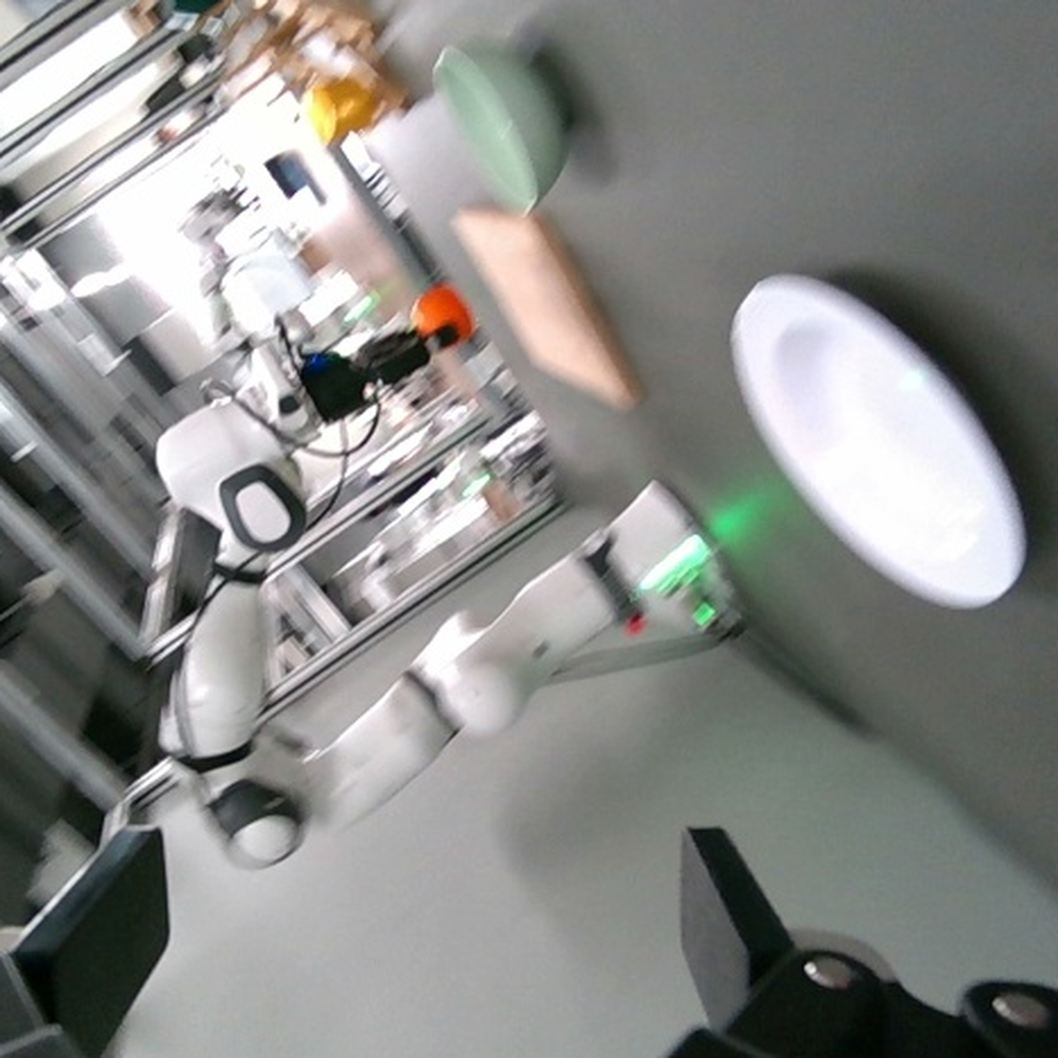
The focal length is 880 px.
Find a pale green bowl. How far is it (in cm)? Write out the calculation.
Location: (506, 107)
Opposite edges: (470, 43), (549, 186)
Apparent size = √((549 − 470)² + (186 − 43)²) = 163 px
Real size ≈ 11.6 cm
Distance = focal length × real size ÷ apparent size = 880 × 11.6 ÷ 163 = 62.6 cm
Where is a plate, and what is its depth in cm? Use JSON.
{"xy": [868, 429], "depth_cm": 53.9}
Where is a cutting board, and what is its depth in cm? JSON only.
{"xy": [531, 272], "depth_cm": 101.1}
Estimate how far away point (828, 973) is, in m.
0.103
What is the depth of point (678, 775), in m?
1.098
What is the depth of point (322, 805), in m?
1.106
